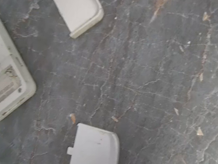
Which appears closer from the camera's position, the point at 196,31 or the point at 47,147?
the point at 196,31

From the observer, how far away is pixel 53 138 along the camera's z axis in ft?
0.697

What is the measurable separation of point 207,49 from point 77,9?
0.395ft

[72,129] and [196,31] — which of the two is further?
[72,129]

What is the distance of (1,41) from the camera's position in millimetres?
220

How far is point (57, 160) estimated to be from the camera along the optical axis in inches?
8.24

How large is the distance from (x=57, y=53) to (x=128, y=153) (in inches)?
4.29

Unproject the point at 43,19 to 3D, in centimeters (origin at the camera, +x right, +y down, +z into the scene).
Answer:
(-6.1, -5.5, 22.8)

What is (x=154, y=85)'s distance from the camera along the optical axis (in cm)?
18.9

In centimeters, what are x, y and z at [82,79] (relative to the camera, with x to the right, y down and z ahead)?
(-2.2, -0.2, 20.9)

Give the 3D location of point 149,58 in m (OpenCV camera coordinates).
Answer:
(0.036, -0.019, 0.193)

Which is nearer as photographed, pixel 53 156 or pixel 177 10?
pixel 177 10

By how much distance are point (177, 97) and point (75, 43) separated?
0.104 meters

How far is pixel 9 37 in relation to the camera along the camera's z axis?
0.232 meters

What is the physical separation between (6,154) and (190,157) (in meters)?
0.172

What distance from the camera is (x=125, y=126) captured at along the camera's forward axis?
0.193 meters

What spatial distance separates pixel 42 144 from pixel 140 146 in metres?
0.093

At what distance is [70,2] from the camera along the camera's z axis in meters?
0.215

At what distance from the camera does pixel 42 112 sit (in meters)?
0.219

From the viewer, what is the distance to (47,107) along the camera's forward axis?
218mm

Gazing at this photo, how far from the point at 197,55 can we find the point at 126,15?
7.0cm
